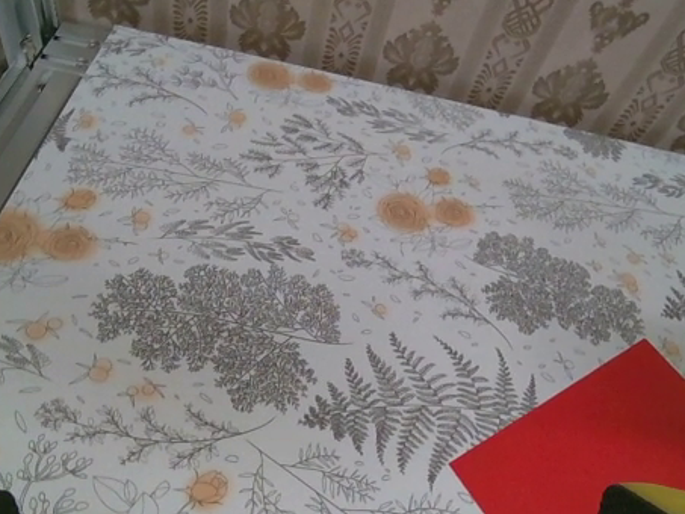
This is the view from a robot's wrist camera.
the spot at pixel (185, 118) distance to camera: 18.7 in
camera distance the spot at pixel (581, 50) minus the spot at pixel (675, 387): 4.6 in
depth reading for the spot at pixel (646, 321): 17.5 in
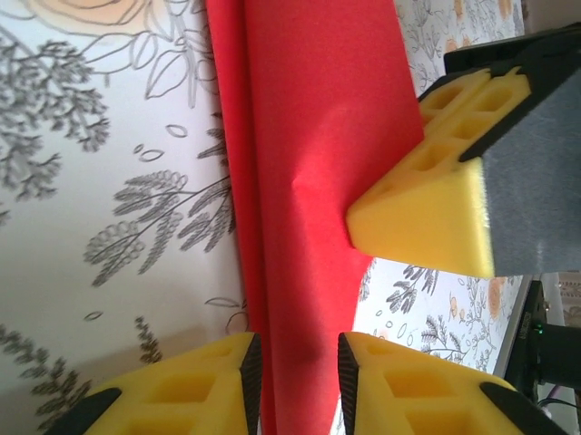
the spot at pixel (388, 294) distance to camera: 6.9 in
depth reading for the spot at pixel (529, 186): 3.5 in
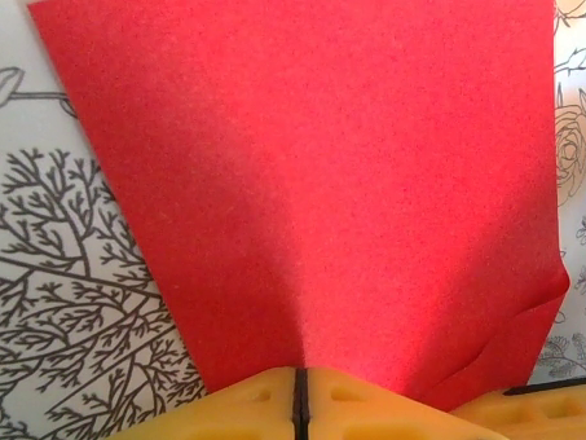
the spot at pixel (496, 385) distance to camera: 5.2 in
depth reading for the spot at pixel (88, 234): 2.7 in
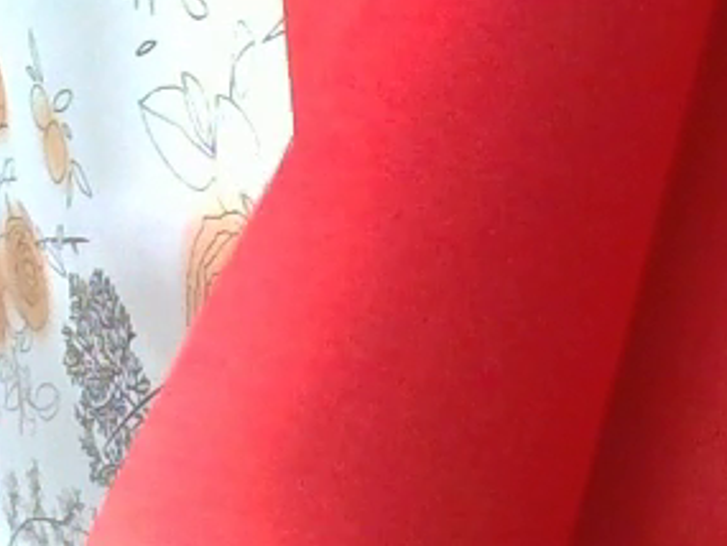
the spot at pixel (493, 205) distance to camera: 3.0 in
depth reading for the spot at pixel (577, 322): 3.2 in
